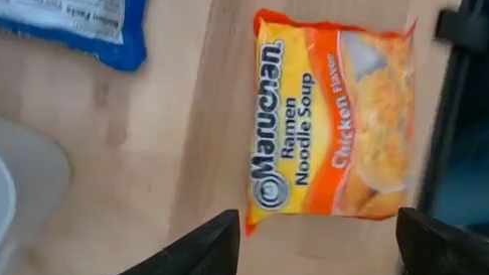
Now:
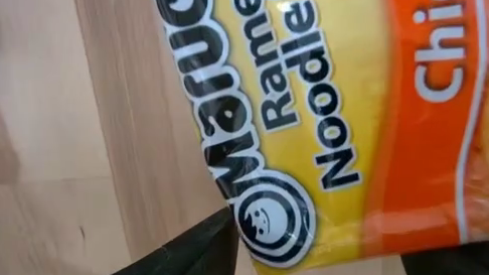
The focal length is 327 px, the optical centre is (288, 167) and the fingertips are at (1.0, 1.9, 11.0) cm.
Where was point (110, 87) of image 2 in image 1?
[199, 111]
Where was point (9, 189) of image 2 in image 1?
[111, 150]
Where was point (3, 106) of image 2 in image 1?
[132, 106]
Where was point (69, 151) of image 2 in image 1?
[161, 138]
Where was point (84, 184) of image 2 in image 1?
[161, 158]
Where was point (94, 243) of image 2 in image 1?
[153, 194]
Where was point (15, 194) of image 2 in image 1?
[114, 154]
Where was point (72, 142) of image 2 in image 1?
[165, 133]
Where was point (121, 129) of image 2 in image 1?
[197, 132]
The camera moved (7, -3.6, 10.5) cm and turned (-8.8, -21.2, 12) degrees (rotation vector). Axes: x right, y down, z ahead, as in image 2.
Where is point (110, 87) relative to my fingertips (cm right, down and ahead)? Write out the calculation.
In image 1: (199, 111)
Lens distortion: small
With the camera's turn undone = (199, 111) rotated by (8.8, 21.2, -12) degrees = (306, 68)
Shift in x = 306 - 110 = 196 px
Pixels from centre = 306 - 288 = 18 px
Depth = (focal length * move right - pixels from centre * move ahead) / shift = (327 * 7 - 18 * 10.5) / 196 = (2289 - 189) / 196 = 2100 / 196 = 10.7 cm
Right of the camera = (x - centre x) * depth / focal length = (110 - 288) * 10.7 / 327 = -5.8 cm
Down from the camera = (y - centre y) * depth / focal length = (87 - 167) * 10.7 / 327 = -2.6 cm
Offset = (right, down, depth) - fingertips = (-5.8, -2.6, 10.7) - (1.0, 1.9, 11.0) = (-6.8, -4.5, -0.3) cm
If I closed now, would that point be between the fingertips? no
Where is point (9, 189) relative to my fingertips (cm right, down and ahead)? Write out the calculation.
In image 1: (111, 150)
Lens distortion: small
With the camera's turn undone = (111, 150) rotated by (8.8, 21.2, -12) degrees = (240, 125)
Shift in x = 240 - 9 = 231 px
Pixels from centre = 240 - 288 = -48 px
Depth = (focal length * move right - pixels from centre * move ahead) / shift = (327 * 7 - (-48) * 10.5) / 231 = (2289 - (-504)) / 231 = 2793 / 231 = 12.1 cm
Right of the camera ~ -10.5 cm
Down from the camera ~ 0.8 cm
Offset = (right, down, depth) - fingertips = (-10.5, 0.8, 12.1) - (1.0, 1.9, 11.0) = (-11.5, -1.1, 1.1) cm
If I closed now, would that point be between the fingertips? no
